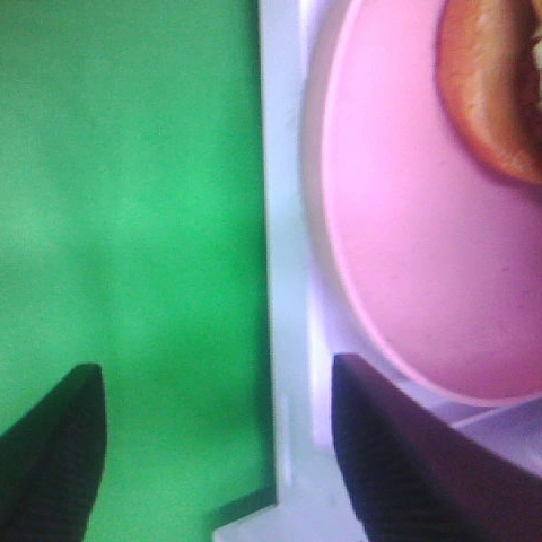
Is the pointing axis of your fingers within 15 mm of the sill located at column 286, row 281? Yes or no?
no

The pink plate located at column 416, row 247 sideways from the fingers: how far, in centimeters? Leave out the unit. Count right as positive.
8.4

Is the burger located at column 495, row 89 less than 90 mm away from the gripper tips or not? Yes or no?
no

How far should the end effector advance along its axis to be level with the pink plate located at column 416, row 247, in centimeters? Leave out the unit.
11.1

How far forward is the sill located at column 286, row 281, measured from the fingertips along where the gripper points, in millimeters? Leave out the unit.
103

